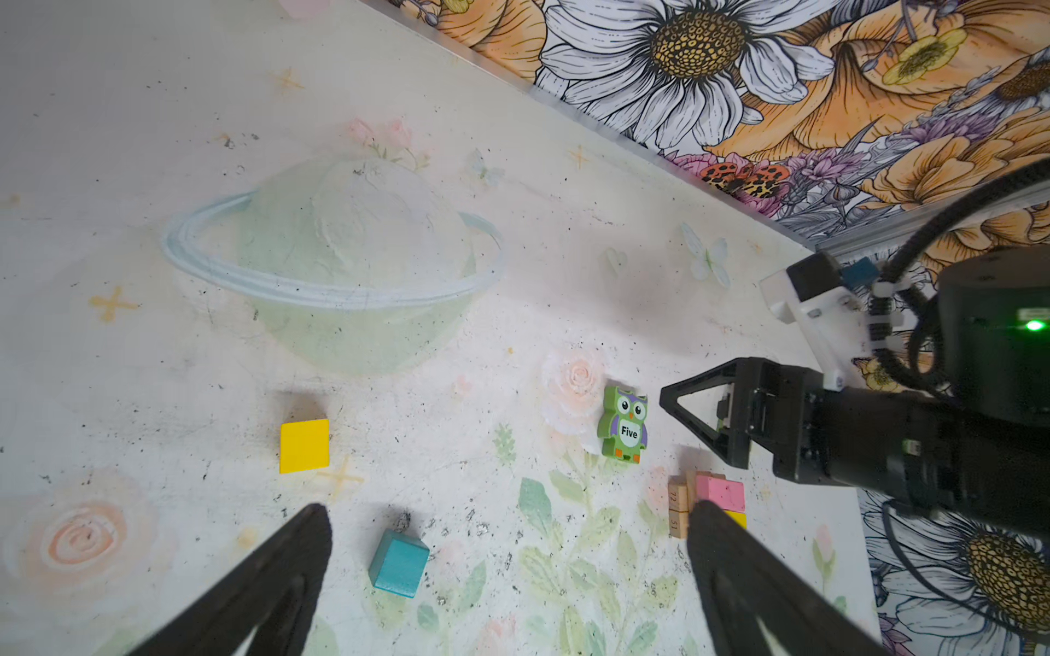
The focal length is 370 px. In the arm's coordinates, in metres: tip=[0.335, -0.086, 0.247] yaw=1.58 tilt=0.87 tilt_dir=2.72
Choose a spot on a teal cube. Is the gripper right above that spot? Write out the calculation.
Teal cube: at (398, 563)
Going straight down, the gripper lands at: (378, 470)
Offset right in the image ≈ 0.014 m
Offset up in the image ≈ -0.056 m
Image right, in the arm's axes = (cos(yaw), sin(yaw)) = (cos(1.58), sin(1.58)) = (-0.009, 1.000)
Image up, in the arm's axes = (-sin(yaw), cos(yaw)) = (-1.000, -0.009)
Move = offset right * image right + offset up * image up = 0.014 * (-0.009, 1.000) + (-0.056) * (-1.000, -0.009) = (0.056, 0.015) m
Target = tip + move = (0.335, -0.086) + (0.056, 0.015) = (0.391, -0.071) m
Length of the move = sqrt(0.056^2 + 0.015^2) = 0.058 m
Lined up (within 0.02 m)? 0.058 >= 0.02, so no
